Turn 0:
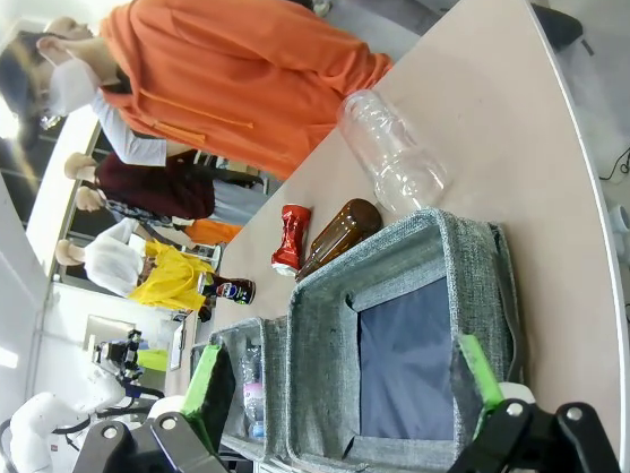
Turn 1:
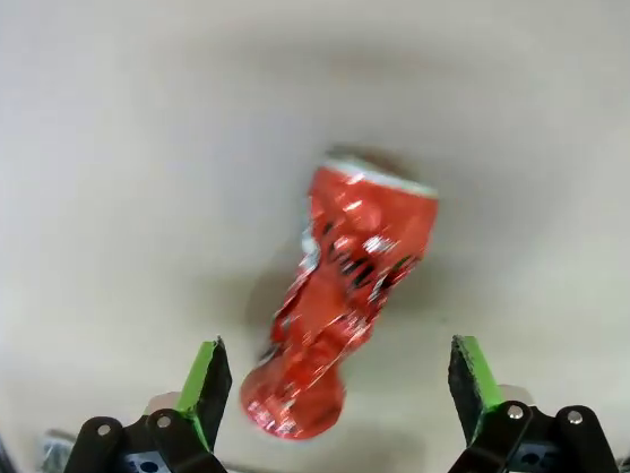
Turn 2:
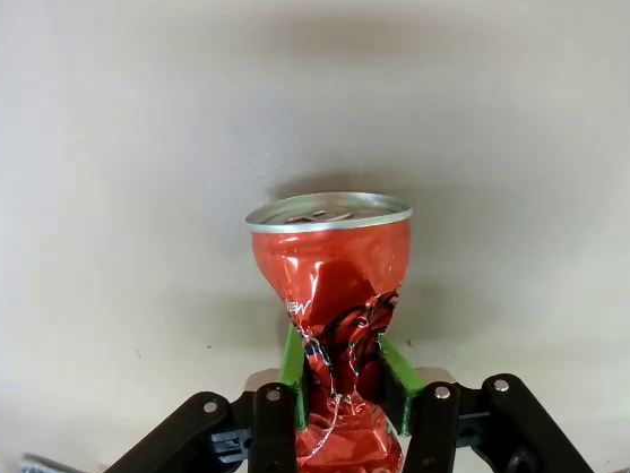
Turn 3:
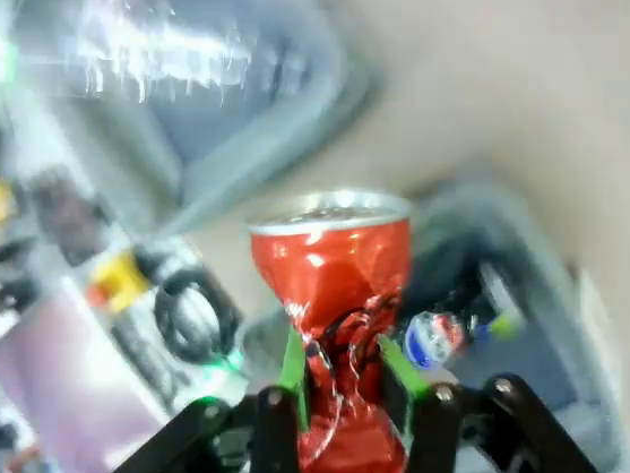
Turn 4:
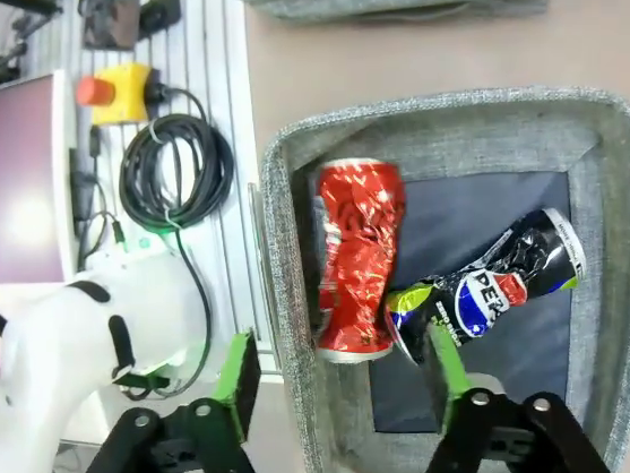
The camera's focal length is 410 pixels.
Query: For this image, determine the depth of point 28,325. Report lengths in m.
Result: 0.295 m
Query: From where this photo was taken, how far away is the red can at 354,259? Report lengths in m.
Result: 0.242 m
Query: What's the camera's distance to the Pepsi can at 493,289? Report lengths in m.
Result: 0.234 m
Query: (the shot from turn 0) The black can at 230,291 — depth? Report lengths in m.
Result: 0.964 m
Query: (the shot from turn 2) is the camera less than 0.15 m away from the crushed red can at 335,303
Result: Yep
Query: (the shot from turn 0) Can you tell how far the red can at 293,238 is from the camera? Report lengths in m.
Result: 0.726 m
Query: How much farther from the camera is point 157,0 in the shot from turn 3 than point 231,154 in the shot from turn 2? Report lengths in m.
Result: 0.146 m
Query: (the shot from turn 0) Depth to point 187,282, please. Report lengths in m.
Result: 2.718 m
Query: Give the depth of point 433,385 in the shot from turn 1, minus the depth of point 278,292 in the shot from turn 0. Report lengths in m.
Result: -0.608 m
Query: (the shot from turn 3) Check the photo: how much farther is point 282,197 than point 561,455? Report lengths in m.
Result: 0.266 m
